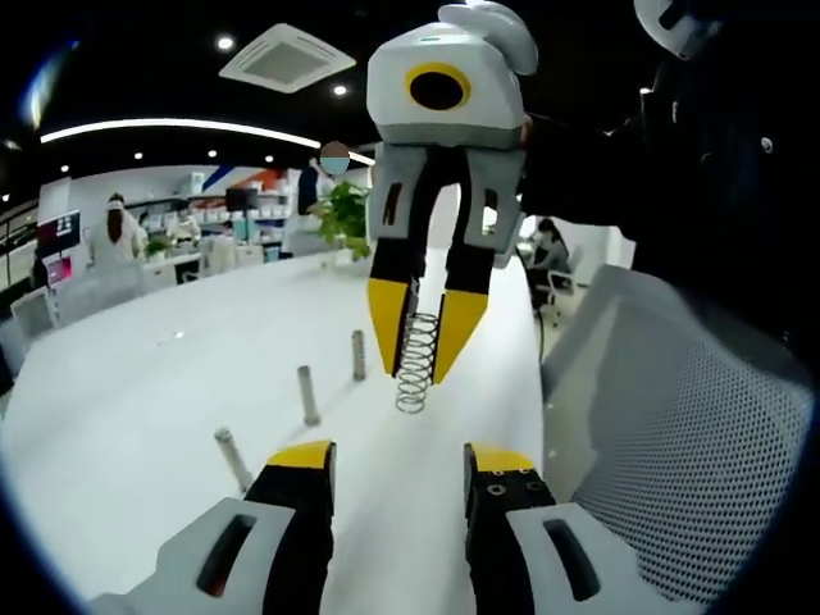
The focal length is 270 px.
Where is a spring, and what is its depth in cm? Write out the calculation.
Location: (414, 374)
Edges: (402, 361), (432, 365)
Apparent span = sqrt((432 - 402)^2 + (365 - 361)^2) = 30 px
Physical span ≈ 1.6 cm
Distance = focal length * physical span / apparent span = 270 * 1.6 / 30 = 14.4 cm
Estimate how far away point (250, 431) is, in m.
0.203
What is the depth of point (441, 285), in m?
0.800
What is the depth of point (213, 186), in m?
3.335
